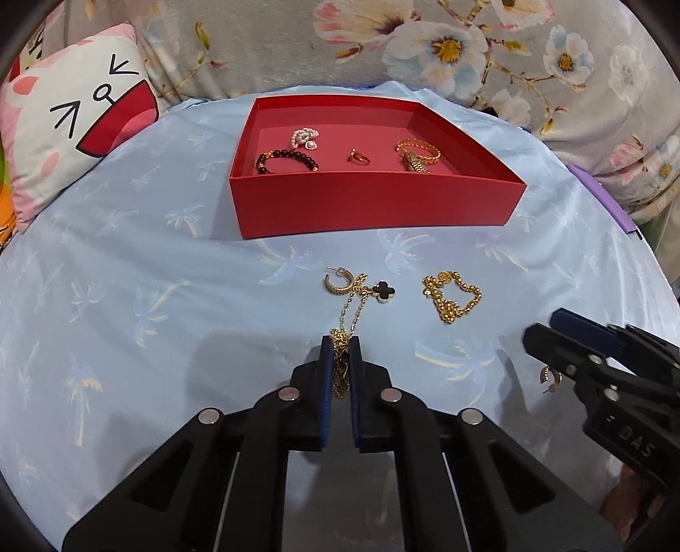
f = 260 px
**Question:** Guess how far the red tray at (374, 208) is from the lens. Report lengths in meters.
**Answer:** about 0.176 m

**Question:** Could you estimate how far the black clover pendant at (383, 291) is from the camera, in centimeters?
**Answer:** about 15.4 cm

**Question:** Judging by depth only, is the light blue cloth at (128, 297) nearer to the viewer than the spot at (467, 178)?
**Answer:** yep

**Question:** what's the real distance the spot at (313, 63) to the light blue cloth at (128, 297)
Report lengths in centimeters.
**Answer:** about 51.0 cm

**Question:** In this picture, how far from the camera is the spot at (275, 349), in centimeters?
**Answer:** about 12.6 cm

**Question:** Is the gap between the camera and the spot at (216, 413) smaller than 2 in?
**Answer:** nope

